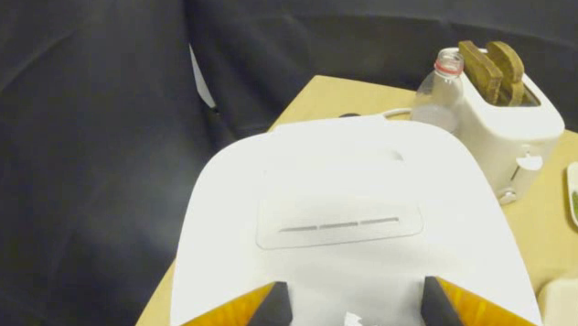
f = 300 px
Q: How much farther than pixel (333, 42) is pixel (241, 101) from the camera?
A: 284 millimeters more distance.
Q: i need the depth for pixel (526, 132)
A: Roughly 265 millimeters from the viewpoint.
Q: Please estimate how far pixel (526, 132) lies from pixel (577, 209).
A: It comes to 240 millimeters.
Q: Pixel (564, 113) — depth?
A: Somewhere near 482 millimeters.
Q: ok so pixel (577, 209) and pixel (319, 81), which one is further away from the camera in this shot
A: Pixel (319, 81).
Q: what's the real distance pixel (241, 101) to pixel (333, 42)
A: I'd say 393 millimeters.
